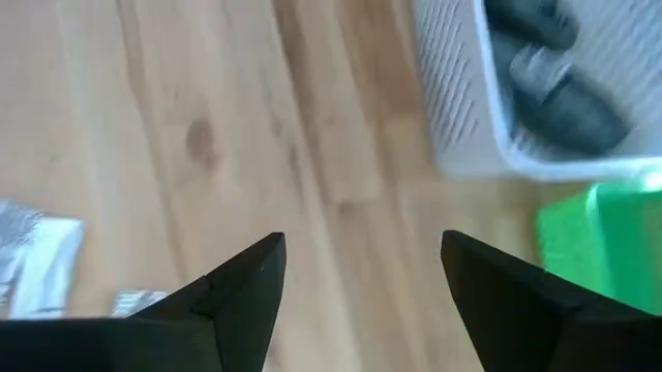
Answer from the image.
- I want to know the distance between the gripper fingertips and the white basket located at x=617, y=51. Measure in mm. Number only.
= 251
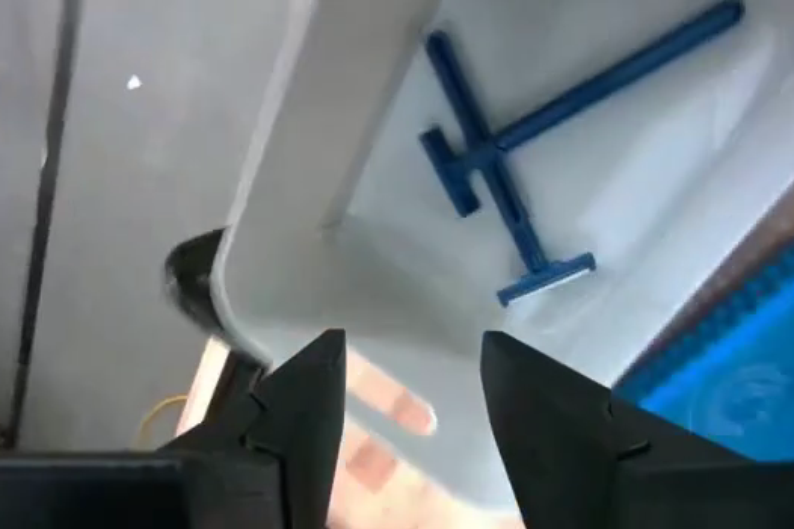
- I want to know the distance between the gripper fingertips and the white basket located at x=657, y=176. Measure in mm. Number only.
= 130
